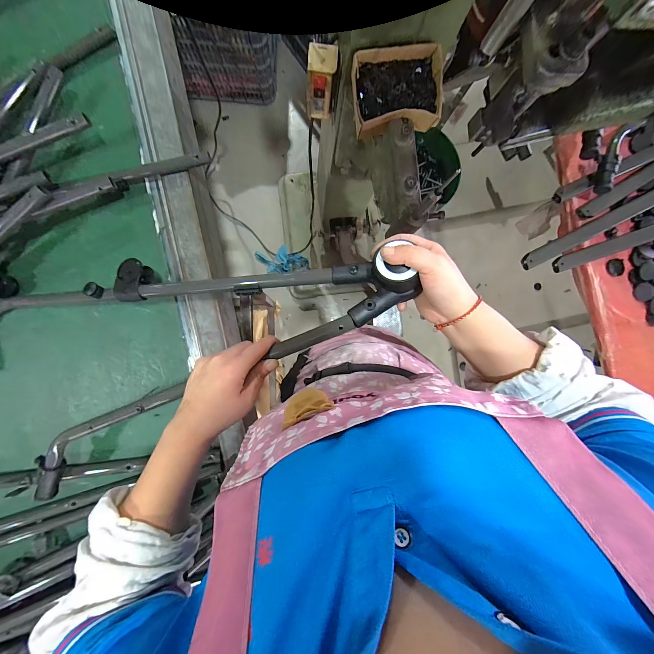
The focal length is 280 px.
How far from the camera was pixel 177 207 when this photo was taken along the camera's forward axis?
1.556ft

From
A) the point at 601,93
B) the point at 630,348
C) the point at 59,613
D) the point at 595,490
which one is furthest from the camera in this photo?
the point at 630,348

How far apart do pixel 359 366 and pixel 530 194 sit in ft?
5.260

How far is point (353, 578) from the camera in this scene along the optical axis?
147mm

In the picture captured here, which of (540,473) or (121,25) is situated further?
(121,25)

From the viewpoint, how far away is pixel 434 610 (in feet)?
0.447

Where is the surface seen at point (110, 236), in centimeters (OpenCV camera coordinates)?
(-36.3, -15.1, 47.4)

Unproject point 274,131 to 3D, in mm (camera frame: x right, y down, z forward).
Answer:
(-254, -947, 1366)

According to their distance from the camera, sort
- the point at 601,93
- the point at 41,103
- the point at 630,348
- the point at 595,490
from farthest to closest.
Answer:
the point at 630,348 > the point at 41,103 > the point at 601,93 > the point at 595,490

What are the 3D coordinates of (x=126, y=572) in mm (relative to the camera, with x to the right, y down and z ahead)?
(-180, 221, 253)

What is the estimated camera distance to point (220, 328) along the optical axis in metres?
0.474

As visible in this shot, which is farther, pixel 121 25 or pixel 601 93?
pixel 121 25

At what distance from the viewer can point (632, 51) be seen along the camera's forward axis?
0.578 feet

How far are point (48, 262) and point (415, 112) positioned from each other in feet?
2.132

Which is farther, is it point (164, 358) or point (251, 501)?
point (164, 358)

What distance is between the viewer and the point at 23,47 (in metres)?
0.468

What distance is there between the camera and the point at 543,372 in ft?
0.906

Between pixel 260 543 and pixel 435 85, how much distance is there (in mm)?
603

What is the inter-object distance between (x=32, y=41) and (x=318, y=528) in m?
0.828

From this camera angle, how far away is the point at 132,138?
48.5 centimetres

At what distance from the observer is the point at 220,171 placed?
51.82 inches

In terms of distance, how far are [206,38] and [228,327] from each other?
1265 mm

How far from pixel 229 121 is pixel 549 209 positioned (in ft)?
4.416
